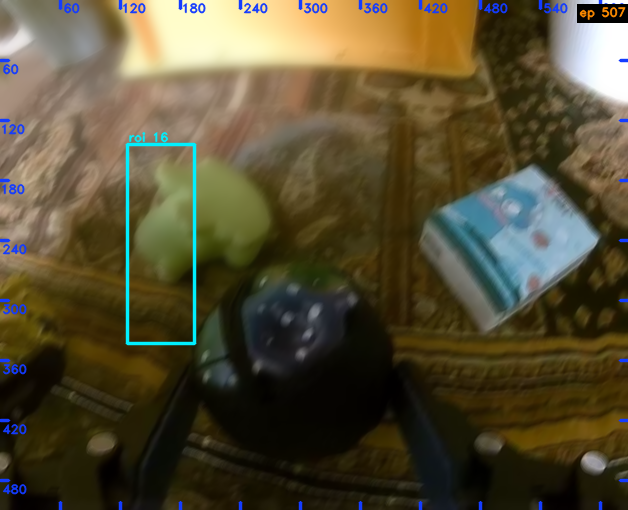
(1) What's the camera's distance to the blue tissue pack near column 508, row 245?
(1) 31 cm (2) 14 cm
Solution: (2) 14 cm
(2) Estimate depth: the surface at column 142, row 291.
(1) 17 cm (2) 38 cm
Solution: (1) 17 cm
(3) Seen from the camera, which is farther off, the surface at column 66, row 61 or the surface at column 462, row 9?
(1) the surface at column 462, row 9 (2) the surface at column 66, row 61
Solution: (2) the surface at column 66, row 61
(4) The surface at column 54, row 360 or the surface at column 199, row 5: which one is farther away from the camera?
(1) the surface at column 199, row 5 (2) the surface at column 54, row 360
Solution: (1) the surface at column 199, row 5
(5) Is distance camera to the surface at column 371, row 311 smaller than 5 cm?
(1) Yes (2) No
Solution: (2) No
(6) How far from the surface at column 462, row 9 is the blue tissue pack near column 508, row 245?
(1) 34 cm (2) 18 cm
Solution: (2) 18 cm
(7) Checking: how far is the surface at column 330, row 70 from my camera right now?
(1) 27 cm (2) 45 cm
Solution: (1) 27 cm
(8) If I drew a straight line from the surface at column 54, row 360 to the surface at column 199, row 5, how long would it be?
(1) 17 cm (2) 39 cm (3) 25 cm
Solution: (3) 25 cm
